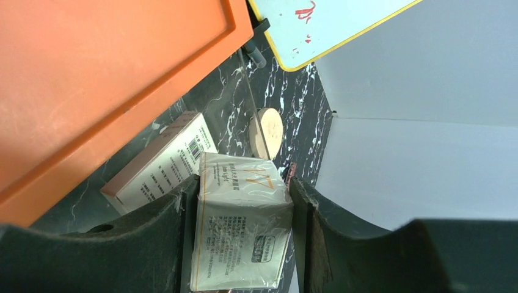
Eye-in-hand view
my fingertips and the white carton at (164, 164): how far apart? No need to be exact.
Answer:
5 centimetres
